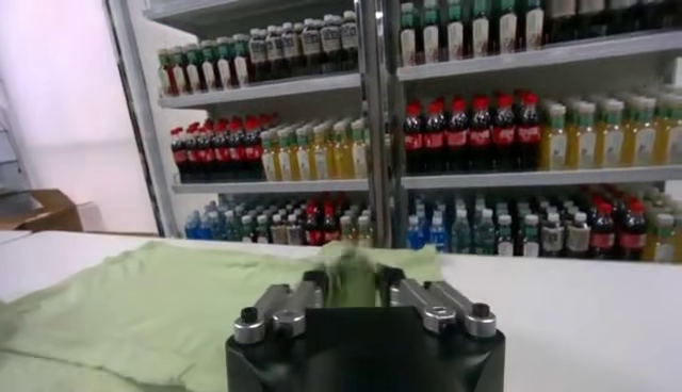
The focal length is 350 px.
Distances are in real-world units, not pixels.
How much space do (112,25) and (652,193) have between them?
1.998 metres

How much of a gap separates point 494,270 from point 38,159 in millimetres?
3235

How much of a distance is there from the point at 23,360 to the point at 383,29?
3.383 feet

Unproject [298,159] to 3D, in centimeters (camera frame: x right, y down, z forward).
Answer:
(-17.1, -15.1, 131.1)

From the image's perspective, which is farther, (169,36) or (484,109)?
(169,36)

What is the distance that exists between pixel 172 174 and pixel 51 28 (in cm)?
116.0

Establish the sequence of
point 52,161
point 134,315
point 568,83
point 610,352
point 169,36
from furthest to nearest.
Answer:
point 52,161 → point 169,36 → point 568,83 → point 134,315 → point 610,352

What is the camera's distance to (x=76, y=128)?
7.791ft

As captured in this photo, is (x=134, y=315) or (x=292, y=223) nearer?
(x=134, y=315)

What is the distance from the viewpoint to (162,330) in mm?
383

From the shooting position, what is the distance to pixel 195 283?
1.573 ft

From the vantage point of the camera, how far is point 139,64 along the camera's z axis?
83.04 inches

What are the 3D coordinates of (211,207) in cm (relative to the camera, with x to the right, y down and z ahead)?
(-62.6, 3.3, 165.3)

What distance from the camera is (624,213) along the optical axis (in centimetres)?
104.6

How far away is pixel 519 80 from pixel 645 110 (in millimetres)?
433

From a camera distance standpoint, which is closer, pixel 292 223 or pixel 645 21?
pixel 645 21

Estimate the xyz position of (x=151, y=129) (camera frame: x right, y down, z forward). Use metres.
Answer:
(-1.206, -0.441, 2.191)

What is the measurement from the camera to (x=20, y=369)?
34.9 centimetres

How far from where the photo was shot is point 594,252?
1.093 m

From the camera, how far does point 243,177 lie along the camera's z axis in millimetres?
1413

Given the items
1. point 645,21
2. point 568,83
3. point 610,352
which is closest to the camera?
point 610,352

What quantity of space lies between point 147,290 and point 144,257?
13.1 cm

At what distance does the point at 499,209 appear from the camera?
1.229 metres
